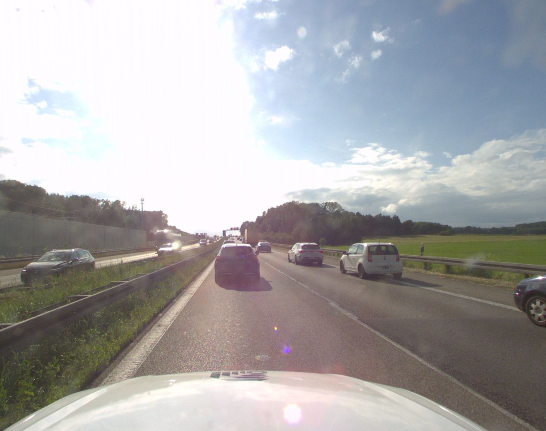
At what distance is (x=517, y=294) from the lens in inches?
281

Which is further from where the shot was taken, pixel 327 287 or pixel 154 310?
pixel 327 287

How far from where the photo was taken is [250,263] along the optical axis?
1248cm

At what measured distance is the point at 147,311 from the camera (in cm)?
671

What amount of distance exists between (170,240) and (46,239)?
19.2 metres

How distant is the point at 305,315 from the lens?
24.0 feet

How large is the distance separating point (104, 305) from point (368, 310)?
5418 millimetres

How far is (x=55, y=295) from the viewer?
5005 millimetres

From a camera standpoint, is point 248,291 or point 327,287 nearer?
point 248,291

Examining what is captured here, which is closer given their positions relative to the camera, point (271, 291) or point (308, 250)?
point (271, 291)

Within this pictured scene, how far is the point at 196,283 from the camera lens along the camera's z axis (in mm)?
12650

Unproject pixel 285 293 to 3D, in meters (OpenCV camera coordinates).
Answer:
(0.33, 2.27, 10.25)

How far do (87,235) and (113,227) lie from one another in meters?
13.4

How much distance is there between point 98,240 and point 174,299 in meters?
60.6

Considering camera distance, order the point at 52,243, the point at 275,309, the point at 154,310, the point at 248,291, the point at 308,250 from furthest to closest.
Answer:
the point at 52,243, the point at 308,250, the point at 248,291, the point at 275,309, the point at 154,310

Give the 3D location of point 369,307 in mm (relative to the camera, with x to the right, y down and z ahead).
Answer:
(2143, 2085, 8092)

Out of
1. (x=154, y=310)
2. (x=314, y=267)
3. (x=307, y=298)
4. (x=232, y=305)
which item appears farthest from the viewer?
(x=314, y=267)

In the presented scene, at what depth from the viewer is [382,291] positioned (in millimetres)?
10734

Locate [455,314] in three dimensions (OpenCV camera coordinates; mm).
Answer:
(3661, 2004, 7427)

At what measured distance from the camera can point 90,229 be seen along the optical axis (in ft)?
191

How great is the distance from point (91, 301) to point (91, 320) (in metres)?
0.29

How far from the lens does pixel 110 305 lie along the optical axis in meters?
6.12

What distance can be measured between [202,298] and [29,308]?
5.24m
